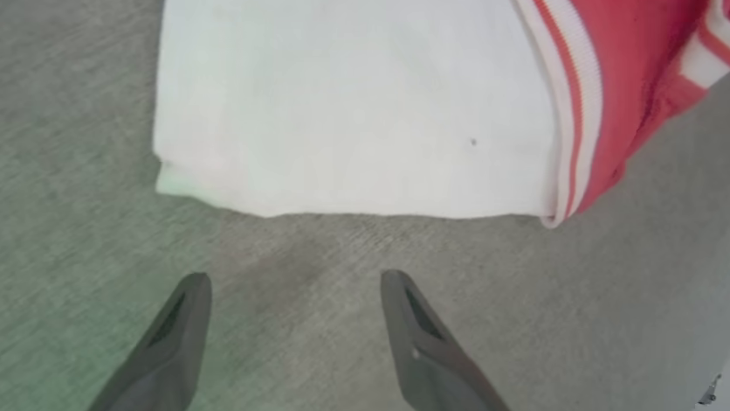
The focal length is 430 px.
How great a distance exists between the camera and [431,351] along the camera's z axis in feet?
0.266

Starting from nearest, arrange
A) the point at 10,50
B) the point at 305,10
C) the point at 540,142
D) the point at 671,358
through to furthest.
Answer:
the point at 10,50 < the point at 305,10 < the point at 540,142 < the point at 671,358

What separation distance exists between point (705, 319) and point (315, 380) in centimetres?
20.7

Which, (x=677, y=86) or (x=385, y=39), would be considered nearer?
(x=385, y=39)

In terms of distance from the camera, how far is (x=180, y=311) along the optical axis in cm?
8.3

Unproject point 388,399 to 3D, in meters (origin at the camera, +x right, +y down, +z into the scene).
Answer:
(0.007, 0.061, 0.137)

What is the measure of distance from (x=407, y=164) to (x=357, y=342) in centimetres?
5.6

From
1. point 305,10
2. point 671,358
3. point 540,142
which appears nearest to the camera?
point 305,10

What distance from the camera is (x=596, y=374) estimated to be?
189 millimetres

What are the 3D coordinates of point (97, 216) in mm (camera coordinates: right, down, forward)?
(-66, 3, 98)

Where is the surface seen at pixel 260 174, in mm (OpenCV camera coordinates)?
(-29, -8, 114)

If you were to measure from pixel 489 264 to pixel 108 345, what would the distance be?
0.120m

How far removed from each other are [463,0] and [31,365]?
16.0cm

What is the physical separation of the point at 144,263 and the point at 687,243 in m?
0.230

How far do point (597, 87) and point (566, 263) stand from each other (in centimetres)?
6.4

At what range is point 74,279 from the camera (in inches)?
3.75

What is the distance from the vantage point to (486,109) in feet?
0.482

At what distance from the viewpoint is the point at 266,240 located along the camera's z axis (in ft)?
0.384

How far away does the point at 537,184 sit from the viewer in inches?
6.33

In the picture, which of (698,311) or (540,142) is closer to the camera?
(540,142)

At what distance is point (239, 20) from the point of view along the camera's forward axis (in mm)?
112

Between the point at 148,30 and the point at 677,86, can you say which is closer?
the point at 148,30

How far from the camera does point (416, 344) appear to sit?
8.3cm
